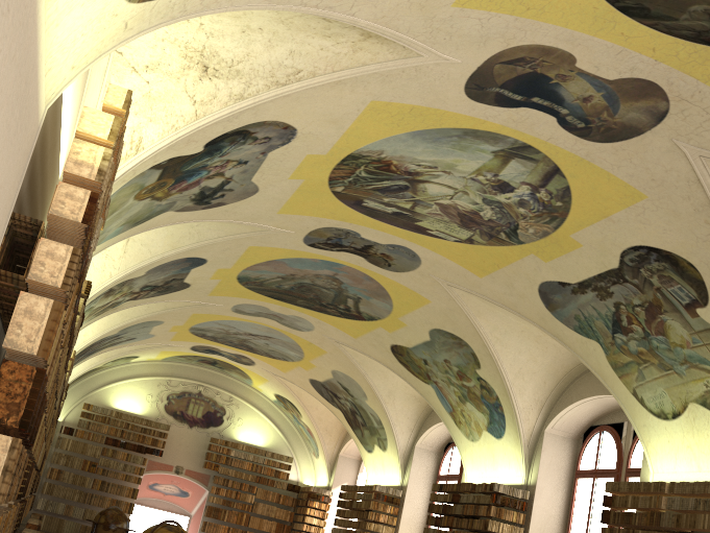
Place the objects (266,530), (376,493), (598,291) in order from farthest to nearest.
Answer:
(266,530)
(376,493)
(598,291)

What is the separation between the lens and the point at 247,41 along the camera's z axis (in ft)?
35.2

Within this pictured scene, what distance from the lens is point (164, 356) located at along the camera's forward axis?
35.4 metres

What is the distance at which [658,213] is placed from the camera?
44.2ft

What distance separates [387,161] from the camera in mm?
14461

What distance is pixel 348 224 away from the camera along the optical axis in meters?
17.7

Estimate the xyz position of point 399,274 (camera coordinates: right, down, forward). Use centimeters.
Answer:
(95, 18, 1982)

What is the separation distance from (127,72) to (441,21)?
378 cm

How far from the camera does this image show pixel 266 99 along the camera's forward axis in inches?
453

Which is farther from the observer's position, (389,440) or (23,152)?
(389,440)

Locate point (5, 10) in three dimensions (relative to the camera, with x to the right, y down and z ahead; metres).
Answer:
(-1.68, -1.23, 4.39)

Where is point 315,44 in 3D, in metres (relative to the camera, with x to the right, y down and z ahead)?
(-0.47, -2.59, 10.81)

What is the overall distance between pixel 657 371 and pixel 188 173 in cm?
874

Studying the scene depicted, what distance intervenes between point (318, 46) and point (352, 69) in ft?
1.92

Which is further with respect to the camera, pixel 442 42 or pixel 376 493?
pixel 376 493

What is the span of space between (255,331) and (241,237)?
10.4 m

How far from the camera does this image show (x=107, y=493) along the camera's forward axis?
34.8 meters

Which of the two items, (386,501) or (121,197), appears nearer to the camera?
(121,197)

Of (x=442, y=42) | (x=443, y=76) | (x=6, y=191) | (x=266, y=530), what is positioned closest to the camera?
(x=6, y=191)

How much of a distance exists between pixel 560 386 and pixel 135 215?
435 inches

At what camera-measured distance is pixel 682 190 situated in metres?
12.8

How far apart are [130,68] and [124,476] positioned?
26213 millimetres

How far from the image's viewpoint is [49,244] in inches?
287
